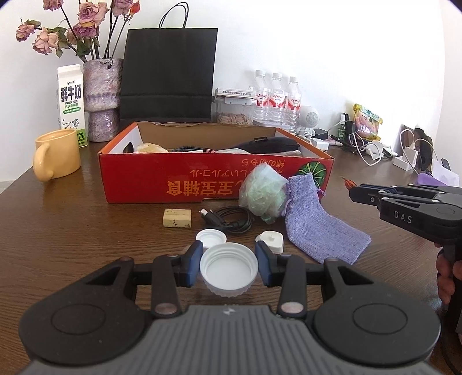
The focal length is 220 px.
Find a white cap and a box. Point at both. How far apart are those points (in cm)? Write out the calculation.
White cap: pixel (273, 238), depth ≈ 21.5 cm
Box: pixel (172, 177), depth ≈ 25.5 cm
Gap across the image ≈ 13.2 cm
Depth gap = 25.5 - 21.5 = 4.0 cm
Total distance = √(gap across the image² + depth gap²) = √(13.2² + 4.0²) = 13.8 cm
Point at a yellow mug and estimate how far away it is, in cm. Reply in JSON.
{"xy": [57, 156], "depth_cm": 29.2}
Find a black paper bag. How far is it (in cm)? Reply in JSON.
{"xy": [167, 74], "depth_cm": 49.2}
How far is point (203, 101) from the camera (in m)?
0.54
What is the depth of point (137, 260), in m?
0.18
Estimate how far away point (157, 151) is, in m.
0.29
